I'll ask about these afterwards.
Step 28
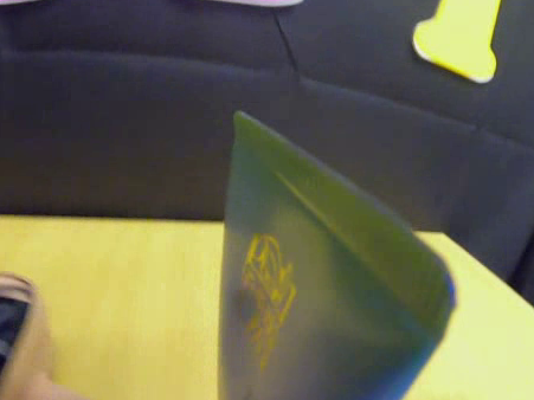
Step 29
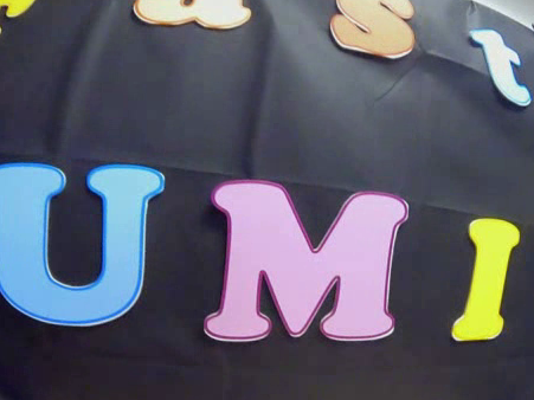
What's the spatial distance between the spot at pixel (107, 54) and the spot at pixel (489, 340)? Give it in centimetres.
113.2 centimeters

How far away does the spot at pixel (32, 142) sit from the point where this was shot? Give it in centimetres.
67.3 centimeters

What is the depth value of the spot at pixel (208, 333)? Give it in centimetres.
65.3 centimeters

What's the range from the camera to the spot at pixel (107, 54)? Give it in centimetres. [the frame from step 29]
71.3 centimeters

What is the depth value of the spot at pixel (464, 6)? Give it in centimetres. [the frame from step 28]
40.9 centimeters

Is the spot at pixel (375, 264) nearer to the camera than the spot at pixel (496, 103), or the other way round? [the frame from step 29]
the spot at pixel (375, 264)

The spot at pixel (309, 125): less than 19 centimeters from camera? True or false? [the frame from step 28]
false

